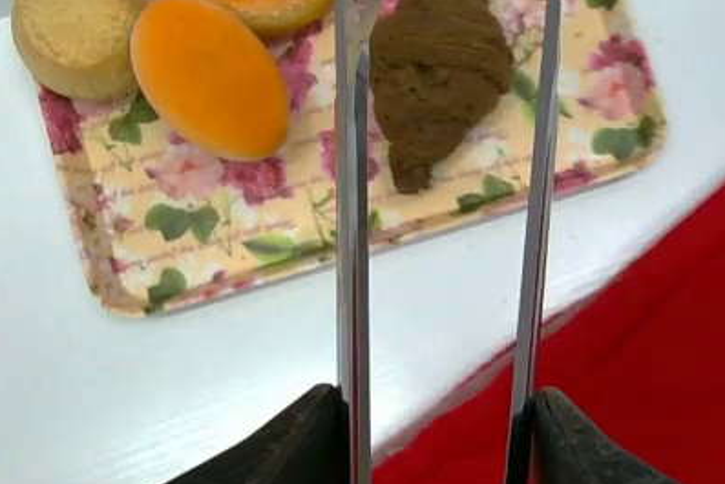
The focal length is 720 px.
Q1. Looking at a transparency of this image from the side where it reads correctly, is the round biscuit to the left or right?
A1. left

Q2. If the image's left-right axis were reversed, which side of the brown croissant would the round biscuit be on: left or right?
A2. right

